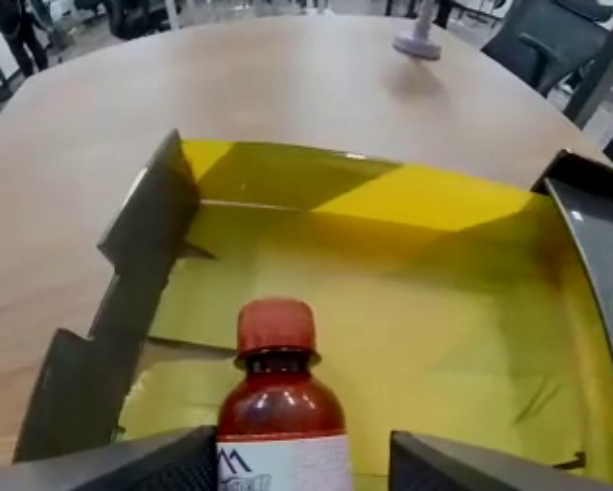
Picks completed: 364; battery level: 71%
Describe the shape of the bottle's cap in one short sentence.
The cap is a short cylinder.

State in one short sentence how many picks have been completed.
364 picks have been completed.

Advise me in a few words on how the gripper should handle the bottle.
Grip gently, keep it upright

What distance is the surface at (443, 150) from the camera at? Answer in a sentence.
Relative to the camera, the surface at (443, 150) sits at a depth of 0.246 m.

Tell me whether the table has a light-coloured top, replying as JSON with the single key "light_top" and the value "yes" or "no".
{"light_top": "yes"}

Work out how far the surface at (480, 109) is from the camera's viewpoint. Answer in a sentence.
The camera sees the surface at (480, 109) at a depth of 0.311 m.

Where along the depth axis is the small red bottle at (286, 488), counting from the camera? Answer in a sentence.
In this image, the depth of the small red bottle at (286, 488) is roughly 0.065 m.

